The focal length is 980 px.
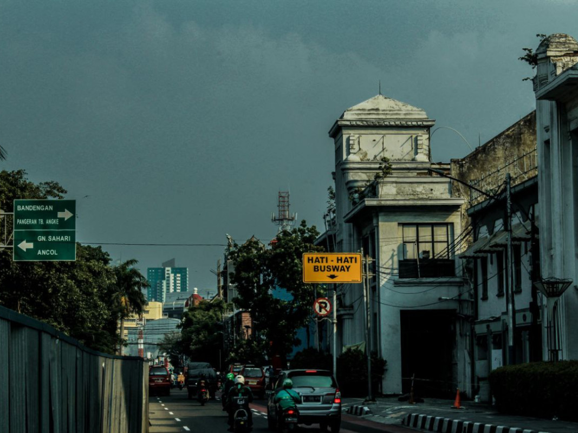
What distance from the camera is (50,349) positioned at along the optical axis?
9173 millimetres

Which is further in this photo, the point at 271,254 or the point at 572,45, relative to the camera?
the point at 271,254

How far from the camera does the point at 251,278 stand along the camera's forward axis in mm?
58194

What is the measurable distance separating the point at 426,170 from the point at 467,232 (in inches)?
384

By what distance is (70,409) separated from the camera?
1066 cm

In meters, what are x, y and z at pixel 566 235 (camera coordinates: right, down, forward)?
(8.69, 0.60, 30.69)

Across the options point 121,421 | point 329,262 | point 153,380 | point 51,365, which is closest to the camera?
point 51,365

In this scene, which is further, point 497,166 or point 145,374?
point 497,166

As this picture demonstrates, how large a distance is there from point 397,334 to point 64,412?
39.5 metres

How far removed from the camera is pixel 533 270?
3491cm

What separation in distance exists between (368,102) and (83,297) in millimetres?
21265

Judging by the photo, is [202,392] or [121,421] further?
[202,392]

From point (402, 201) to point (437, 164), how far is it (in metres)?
9.32

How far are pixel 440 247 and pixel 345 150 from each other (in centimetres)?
1025

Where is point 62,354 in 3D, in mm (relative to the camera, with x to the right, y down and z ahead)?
(-2321, 1419, 10120)

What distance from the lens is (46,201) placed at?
30656 mm

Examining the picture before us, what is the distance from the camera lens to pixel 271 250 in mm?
58646

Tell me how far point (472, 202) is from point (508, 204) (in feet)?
53.7

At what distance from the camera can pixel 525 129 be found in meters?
49.0

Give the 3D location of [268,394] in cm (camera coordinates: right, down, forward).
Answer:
(-60, 515, 2850)

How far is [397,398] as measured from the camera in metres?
44.8

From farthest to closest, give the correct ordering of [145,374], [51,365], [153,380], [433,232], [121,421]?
[153,380] → [433,232] → [145,374] → [121,421] → [51,365]

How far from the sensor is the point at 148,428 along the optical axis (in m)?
26.4
